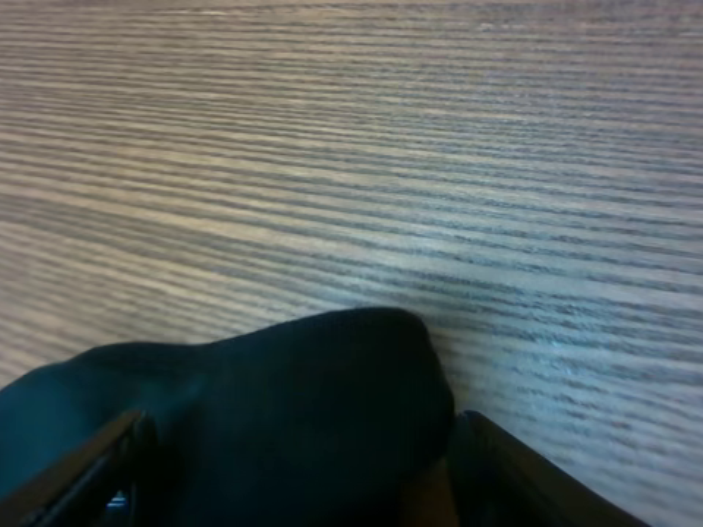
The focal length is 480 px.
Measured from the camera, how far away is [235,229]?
0.140 meters

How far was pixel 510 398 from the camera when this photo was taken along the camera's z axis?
0.385 ft

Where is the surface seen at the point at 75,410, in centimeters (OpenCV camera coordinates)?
(-6.9, 3.7, 11.2)

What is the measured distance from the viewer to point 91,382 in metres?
0.117

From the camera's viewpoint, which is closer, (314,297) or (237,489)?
(237,489)

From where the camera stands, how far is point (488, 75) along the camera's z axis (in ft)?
0.456

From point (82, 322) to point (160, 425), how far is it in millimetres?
59

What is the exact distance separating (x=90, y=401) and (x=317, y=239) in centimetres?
7.3

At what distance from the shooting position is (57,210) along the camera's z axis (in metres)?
0.153

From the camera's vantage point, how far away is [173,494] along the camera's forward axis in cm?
9.2

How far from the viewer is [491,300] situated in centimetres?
12.4

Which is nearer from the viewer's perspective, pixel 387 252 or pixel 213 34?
pixel 387 252

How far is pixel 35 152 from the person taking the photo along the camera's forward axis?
0.161 metres

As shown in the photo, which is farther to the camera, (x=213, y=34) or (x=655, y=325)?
(x=213, y=34)

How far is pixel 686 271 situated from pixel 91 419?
146mm

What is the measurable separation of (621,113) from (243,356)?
0.115 meters

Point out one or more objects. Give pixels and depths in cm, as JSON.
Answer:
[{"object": "black cloth", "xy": [274, 382], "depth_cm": 10.6}]

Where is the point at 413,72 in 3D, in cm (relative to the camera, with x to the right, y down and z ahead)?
(1.8, -5.7, 14.3)
